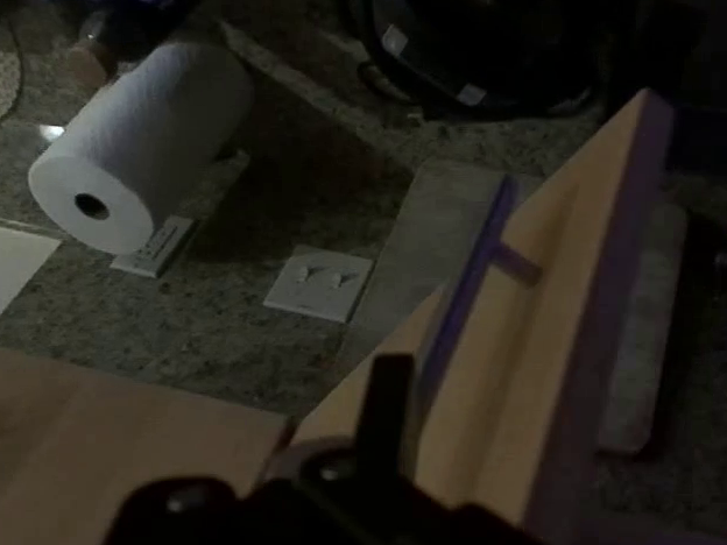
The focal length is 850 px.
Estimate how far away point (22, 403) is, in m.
0.654
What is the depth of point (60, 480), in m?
0.612
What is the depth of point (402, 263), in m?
1.103
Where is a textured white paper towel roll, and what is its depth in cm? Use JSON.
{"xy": [111, 177], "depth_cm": 98.1}
